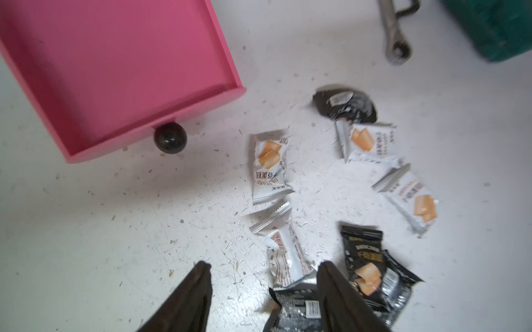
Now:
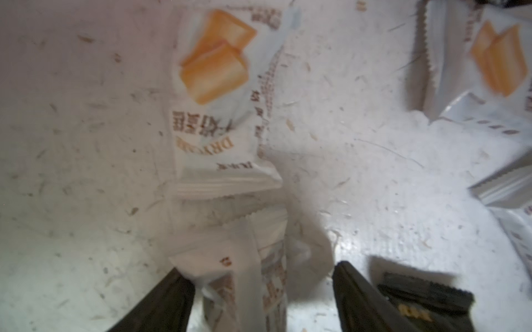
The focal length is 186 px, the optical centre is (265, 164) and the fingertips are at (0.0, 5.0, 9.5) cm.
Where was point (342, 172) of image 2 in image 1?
[317, 186]
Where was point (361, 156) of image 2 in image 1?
[324, 179]
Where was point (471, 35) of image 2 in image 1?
[350, 133]
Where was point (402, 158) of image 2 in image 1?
[340, 177]
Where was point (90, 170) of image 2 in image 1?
[218, 198]
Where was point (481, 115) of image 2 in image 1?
[363, 158]
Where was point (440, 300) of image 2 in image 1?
[367, 235]
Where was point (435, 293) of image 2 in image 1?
[365, 233]
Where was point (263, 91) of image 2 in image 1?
[283, 160]
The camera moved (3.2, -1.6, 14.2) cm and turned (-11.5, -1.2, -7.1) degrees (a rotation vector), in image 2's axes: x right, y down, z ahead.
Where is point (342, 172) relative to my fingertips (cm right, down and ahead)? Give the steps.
In image 1: (317, 186)
Lens distortion: small, but non-square pixels can throw off triangulation
Depth by eye: about 9.7 cm
Right of the camera = (x - centre x) * depth / focal length = (342 - 265) * 9.7 / 186 = 4.0 cm
Down from the camera = (y - centre y) * depth / focal length = (172 - 164) * 9.7 / 186 = 0.4 cm
From the fingertips = (right, down, depth) - fingertips = (4.0, 0.4, 9.7) - (0.0, 5.0, 9.5) = (4.0, -4.6, 0.2) cm
Would the fingertips close on that exact spot? no
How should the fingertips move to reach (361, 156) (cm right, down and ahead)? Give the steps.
In image 1: (324, 179)
Lens distortion: small
Without the rotation = (324, 179) rotated by (11.5, 1.2, 7.1) degrees = (328, 149)
Disparity in x = 328 - 361 = -33 px
Pixels from centre = 328 - 265 = 63 px
Depth = (focal length * move right - pixels from centre * move ahead) / disparity = (186 * 3.2 - 63 * 14.2) / (-33) = (595.2 - 894.6) / (-33) = -299.4 / (-33) = 9.1 cm
Right of the camera = (x - centre x) * depth / focal length = (361 - 265) * 9.1 / 186 = 4.7 cm
Down from the camera = (y - centre y) * depth / focal length = (156 - 164) * 9.1 / 186 = -0.4 cm
From the fingertips = (right, down, depth) - fingertips = (4.7, -0.4, 9.1) - (0.0, 5.0, 9.5) = (4.7, -5.4, -0.4) cm
Would the fingertips close on that exact spot? no
